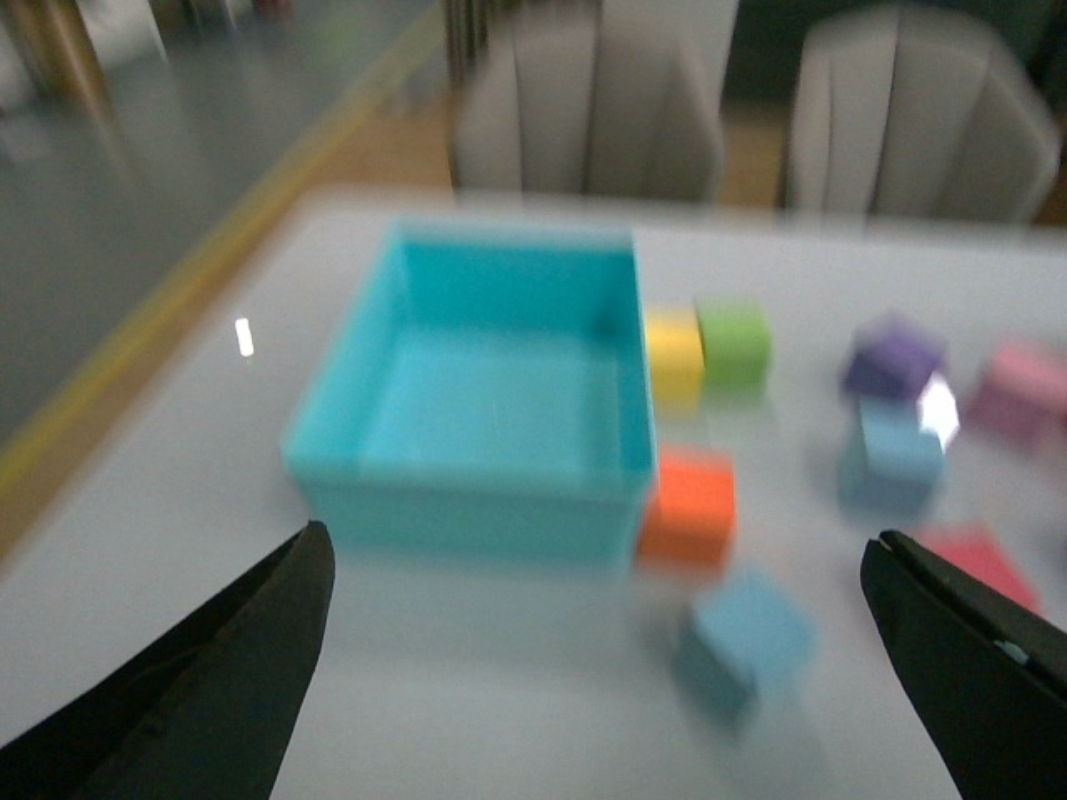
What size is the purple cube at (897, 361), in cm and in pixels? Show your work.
Actual span ≈ 6.8 cm
Edges: (883, 398), (912, 325)
Apparent span = √((912 − 883)² + (398 − 325)²) = 79 px
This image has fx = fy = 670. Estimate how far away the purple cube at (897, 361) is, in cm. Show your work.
Depth = focal length × actual span / apparent span = 670 × 6.8 / 79 = 57.7 cm
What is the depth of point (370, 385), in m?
0.57
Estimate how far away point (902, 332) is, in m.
0.58
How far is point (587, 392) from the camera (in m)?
0.59
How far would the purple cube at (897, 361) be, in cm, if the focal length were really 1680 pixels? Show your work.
Depth = focal length × actual span / apparent span = 1680 × 6.8 / 79 = 144.6 cm
